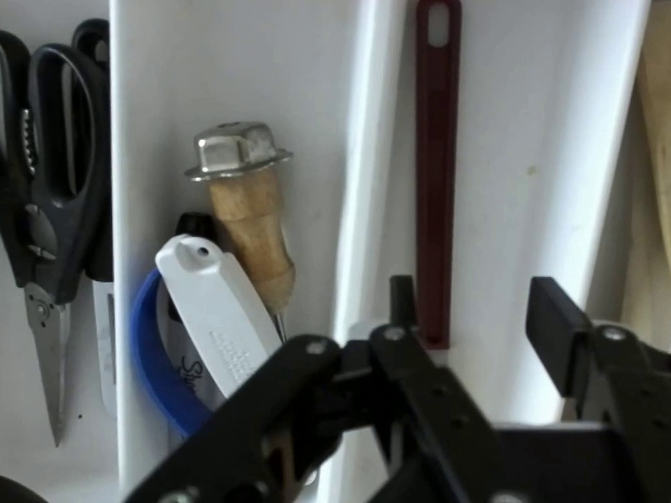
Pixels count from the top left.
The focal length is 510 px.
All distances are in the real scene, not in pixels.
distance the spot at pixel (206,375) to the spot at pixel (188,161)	10.3 centimeters
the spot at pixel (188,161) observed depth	24.1 centimeters
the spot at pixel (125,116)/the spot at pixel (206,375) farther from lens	the spot at pixel (206,375)
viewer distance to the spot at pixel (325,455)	11.9 centimeters
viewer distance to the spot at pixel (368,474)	24.9 centimeters
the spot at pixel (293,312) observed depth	25.9 centimeters
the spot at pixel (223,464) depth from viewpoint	8.6 centimeters
